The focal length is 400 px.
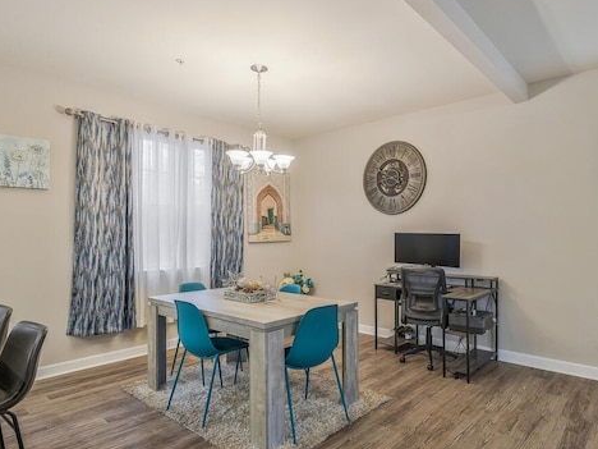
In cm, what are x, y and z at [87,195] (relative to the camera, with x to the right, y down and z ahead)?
(-195, -27, 394)

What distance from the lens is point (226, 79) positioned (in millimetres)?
3703

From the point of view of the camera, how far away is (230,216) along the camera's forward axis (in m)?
4.97

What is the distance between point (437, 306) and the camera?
3.54 meters

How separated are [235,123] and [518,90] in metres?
3.23

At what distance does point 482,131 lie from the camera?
391 cm

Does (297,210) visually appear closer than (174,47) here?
No

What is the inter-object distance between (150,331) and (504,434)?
2.74m

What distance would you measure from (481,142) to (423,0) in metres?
2.22

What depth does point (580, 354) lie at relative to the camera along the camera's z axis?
326 cm

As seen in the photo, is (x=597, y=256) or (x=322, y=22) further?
(x=597, y=256)

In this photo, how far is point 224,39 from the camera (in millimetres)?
2946

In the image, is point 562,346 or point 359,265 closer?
point 562,346

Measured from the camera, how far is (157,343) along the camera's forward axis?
10.9ft

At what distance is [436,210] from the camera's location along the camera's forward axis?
14.0 feet

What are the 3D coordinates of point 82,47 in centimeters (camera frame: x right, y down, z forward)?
(-161, -132, 320)

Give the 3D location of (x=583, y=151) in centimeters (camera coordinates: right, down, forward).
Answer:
(252, -65, 327)

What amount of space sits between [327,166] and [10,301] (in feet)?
12.0

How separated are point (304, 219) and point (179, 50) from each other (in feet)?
10.1

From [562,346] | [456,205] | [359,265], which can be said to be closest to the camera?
[562,346]

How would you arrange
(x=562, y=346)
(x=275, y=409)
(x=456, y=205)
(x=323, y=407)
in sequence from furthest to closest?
(x=456, y=205), (x=562, y=346), (x=323, y=407), (x=275, y=409)

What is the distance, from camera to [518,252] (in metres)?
3.65

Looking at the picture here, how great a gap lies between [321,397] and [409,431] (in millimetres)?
777
